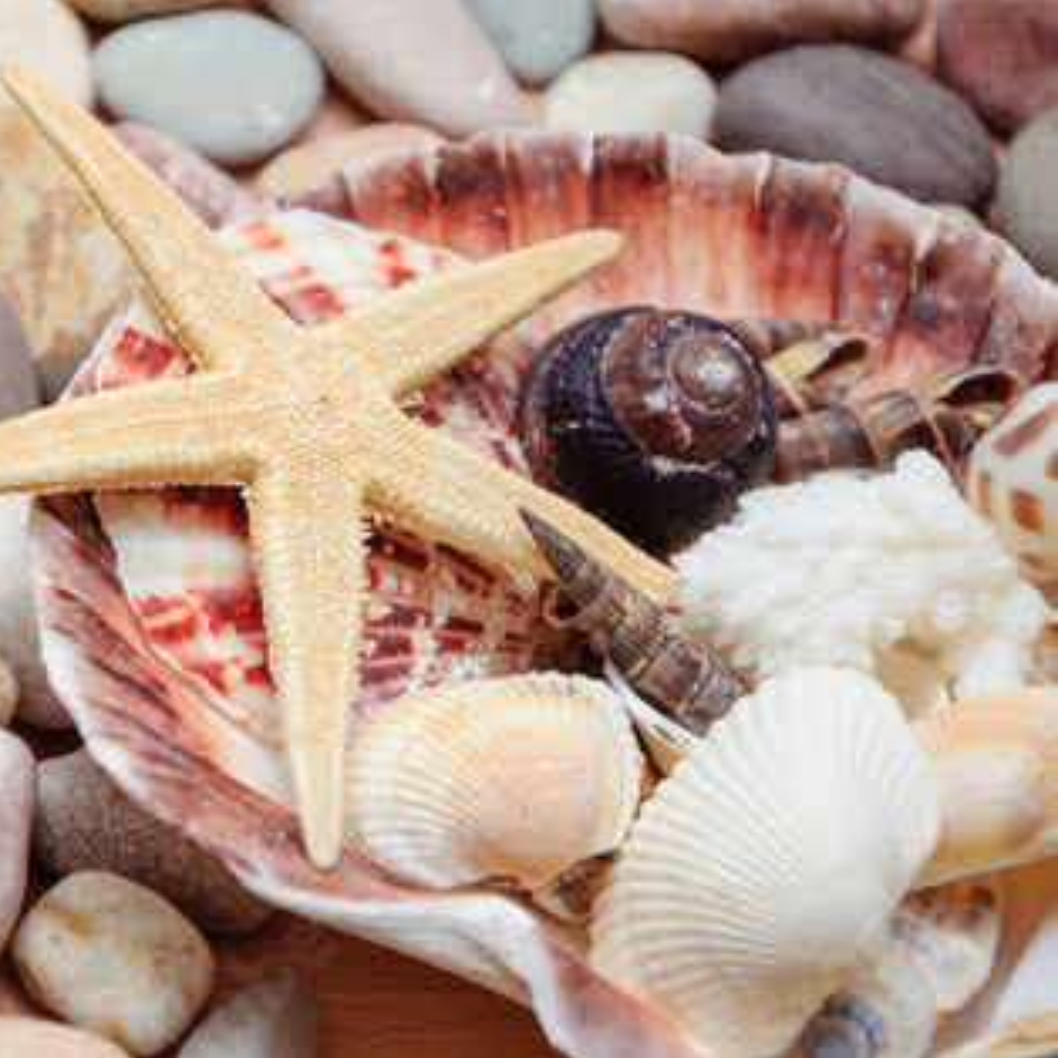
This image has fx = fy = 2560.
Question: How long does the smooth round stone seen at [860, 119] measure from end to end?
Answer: 3.8 centimeters.

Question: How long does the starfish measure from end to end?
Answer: 9.3 centimeters.

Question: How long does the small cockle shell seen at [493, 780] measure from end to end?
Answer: 3.0 centimeters.

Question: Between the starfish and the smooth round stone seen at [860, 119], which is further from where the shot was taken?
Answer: The smooth round stone.

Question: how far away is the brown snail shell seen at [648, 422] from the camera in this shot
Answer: 29.1 centimeters.

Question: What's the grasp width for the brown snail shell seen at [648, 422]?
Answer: 3.0 centimeters.

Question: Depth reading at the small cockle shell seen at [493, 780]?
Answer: 26.1 centimeters.

